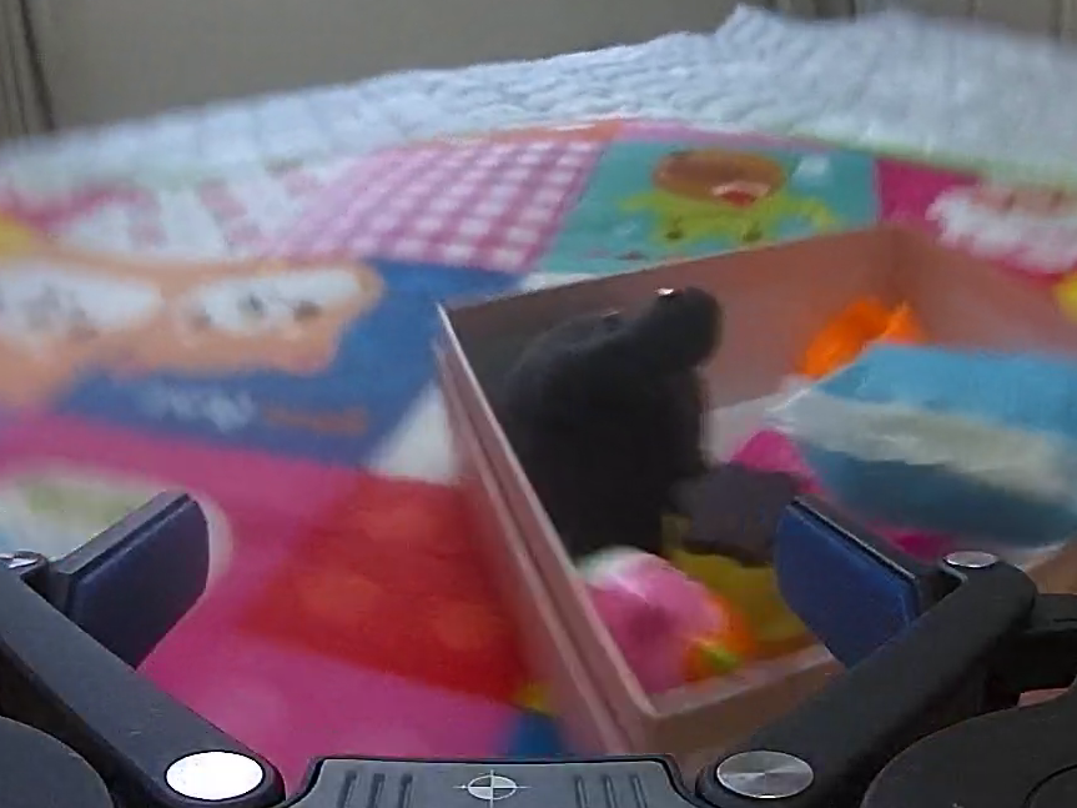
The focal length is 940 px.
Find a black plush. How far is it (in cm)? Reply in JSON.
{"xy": [607, 399], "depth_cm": 25.4}
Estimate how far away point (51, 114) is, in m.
1.772
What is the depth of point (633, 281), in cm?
32.9
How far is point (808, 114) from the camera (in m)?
0.813
